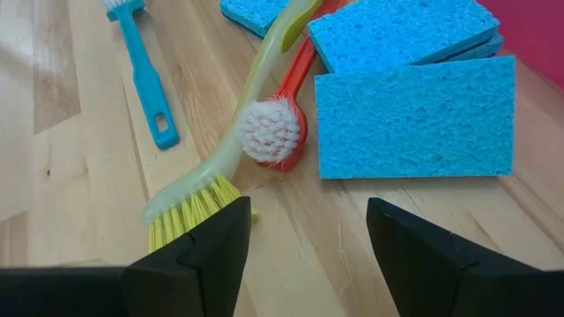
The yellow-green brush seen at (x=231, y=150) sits 3 in from the gripper's fingertips.
